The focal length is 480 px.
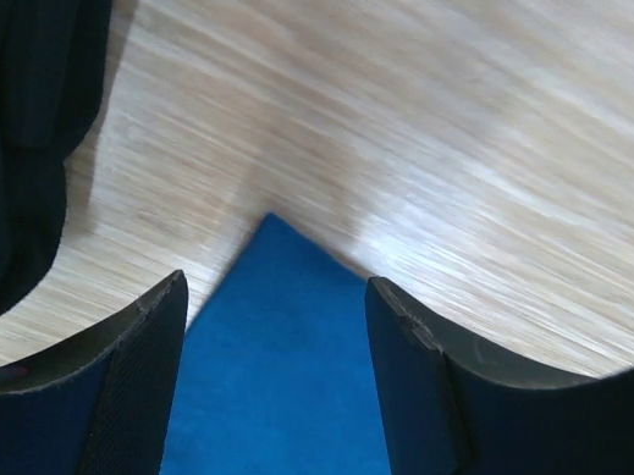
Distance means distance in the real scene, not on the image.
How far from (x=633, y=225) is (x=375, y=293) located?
0.346ft

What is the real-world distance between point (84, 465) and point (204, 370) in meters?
0.119

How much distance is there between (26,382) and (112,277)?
0.106 metres

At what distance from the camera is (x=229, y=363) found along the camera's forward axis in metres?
0.187

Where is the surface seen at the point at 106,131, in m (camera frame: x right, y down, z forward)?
(-0.066, -0.033, 0.146)

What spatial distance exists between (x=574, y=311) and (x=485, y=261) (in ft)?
0.148

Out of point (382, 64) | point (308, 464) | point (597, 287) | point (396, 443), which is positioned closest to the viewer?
point (396, 443)

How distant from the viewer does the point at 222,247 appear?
167 mm

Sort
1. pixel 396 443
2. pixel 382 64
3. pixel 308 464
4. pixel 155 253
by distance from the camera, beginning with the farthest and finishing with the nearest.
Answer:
pixel 308 464 → pixel 155 253 → pixel 382 64 → pixel 396 443

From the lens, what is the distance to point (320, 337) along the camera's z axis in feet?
0.608

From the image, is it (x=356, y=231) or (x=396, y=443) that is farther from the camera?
(x=356, y=231)

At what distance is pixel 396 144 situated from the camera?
156 mm

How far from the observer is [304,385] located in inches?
7.67

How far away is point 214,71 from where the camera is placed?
0.465 ft

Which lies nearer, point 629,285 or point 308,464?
point 629,285

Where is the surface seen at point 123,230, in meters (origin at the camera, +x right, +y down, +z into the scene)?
(-0.066, -0.003, 0.161)

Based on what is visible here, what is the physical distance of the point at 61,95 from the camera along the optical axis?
124 mm

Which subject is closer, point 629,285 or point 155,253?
point 155,253

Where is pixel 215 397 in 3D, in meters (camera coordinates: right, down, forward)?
(-0.041, 0.065, 0.194)

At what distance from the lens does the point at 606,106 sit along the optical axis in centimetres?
15.6

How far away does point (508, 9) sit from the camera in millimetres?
142

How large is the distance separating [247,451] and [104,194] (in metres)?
0.126

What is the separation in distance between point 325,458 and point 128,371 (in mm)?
148
